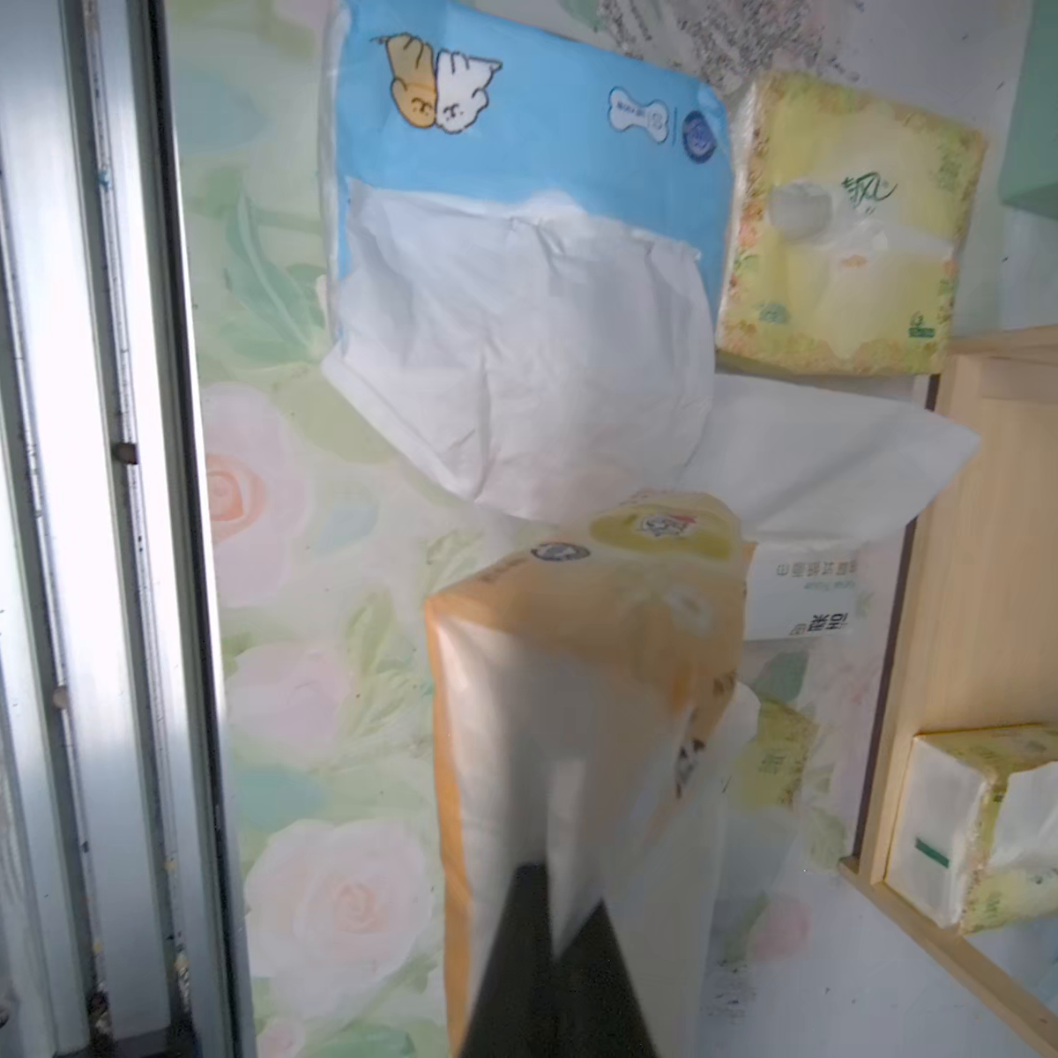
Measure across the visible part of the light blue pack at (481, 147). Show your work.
Actual size ≈ 13.9 cm
Endpoints: (330, 135), (731, 168)
Size in pixels = √((731 − 330)² + (168 − 135)²) = 402 px
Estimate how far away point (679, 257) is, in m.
0.203
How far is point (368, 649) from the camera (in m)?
0.261
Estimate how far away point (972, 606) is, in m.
0.349
